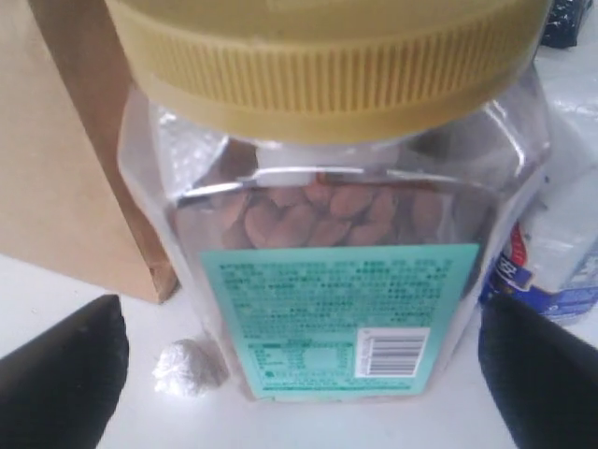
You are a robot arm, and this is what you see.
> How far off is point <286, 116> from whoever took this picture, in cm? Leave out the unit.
7.8
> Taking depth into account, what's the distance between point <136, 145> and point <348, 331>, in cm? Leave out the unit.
7.7
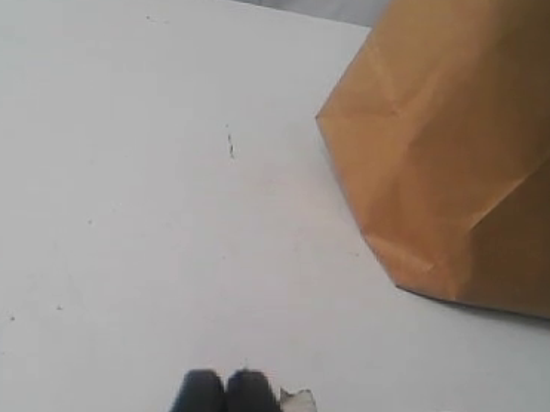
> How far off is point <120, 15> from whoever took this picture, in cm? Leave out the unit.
61.8
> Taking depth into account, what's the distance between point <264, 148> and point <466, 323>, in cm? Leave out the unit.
17.8
